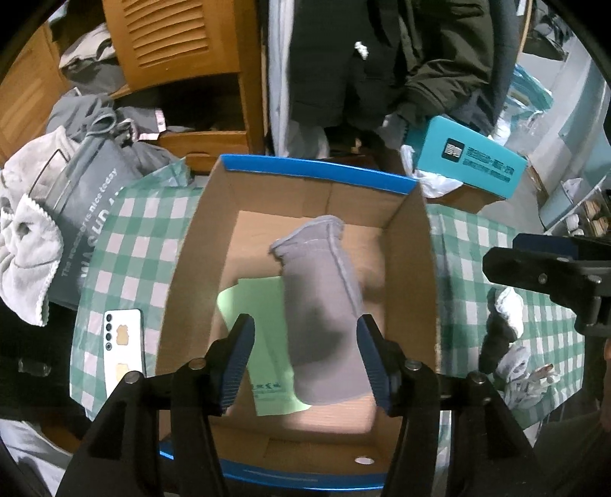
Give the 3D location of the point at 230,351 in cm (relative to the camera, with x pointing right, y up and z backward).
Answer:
(-2.9, -3.7, -8.3)

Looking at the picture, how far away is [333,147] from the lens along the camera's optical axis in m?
0.746

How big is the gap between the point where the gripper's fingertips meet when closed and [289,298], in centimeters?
10.9

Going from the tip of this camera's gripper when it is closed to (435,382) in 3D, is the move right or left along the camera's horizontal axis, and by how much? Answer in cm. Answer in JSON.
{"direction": "right", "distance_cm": 4.5}

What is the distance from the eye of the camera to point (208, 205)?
22.5cm

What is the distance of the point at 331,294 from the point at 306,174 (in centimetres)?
13.0

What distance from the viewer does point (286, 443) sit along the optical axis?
20.2 centimetres

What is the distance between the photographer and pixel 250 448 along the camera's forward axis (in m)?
0.172

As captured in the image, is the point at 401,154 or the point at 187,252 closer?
the point at 187,252

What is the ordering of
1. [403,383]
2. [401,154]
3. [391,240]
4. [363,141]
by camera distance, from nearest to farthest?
[403,383]
[391,240]
[401,154]
[363,141]

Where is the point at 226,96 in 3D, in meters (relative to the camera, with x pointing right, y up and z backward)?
(-0.328, 0.681, -0.781)

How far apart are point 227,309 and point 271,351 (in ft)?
0.242

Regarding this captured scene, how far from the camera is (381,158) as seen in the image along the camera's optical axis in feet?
2.121

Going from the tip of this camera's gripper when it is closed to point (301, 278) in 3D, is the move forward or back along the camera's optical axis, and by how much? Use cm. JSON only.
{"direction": "forward", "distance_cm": 10.7}

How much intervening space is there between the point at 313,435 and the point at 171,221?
36.0 cm

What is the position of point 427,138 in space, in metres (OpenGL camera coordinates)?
(0.258, 0.247, -0.394)

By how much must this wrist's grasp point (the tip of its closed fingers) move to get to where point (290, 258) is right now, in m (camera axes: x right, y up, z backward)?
(-0.015, 0.034, -0.118)

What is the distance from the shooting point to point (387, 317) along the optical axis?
270 mm

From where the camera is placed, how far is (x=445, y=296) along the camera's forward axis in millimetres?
277

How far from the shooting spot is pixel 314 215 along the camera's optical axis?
1.035 ft

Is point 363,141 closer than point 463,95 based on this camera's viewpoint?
No

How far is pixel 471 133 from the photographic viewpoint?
0.358 meters

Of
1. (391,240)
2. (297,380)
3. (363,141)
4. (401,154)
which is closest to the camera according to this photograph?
(297,380)

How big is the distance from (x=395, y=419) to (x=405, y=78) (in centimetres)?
63.2

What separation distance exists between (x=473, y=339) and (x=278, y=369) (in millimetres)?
274

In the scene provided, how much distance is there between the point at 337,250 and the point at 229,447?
9.45 inches

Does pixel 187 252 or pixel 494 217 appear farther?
pixel 494 217
